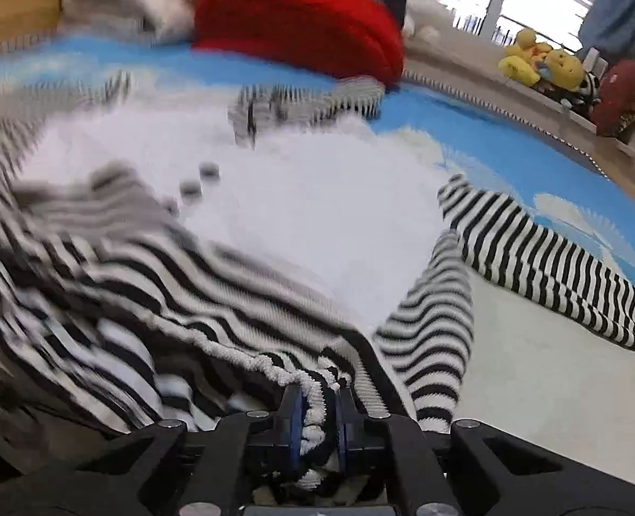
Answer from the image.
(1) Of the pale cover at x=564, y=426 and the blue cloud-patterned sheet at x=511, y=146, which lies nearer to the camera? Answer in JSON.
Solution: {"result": "pale cover"}
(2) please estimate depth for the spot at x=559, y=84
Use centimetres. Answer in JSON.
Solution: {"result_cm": 132.0}
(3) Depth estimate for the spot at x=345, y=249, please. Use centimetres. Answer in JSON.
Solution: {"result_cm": 35.4}
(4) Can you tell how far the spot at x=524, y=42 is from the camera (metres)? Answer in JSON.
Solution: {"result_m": 1.376}
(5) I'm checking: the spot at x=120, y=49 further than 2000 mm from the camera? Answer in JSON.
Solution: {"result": false}
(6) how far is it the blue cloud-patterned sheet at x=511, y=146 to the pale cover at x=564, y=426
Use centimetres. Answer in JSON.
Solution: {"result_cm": 83.3}
